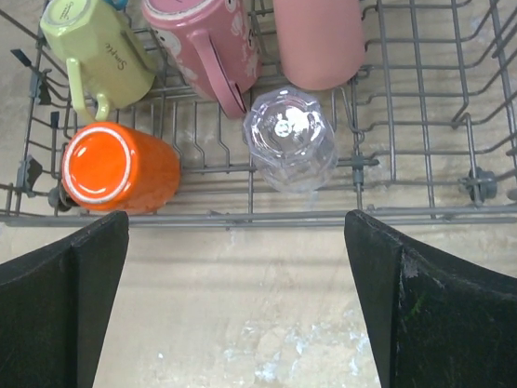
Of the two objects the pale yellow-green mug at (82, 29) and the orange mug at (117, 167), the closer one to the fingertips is the orange mug.
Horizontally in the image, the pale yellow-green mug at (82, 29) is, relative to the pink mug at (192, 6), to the left.
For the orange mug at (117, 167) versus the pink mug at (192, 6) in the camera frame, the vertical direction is down.
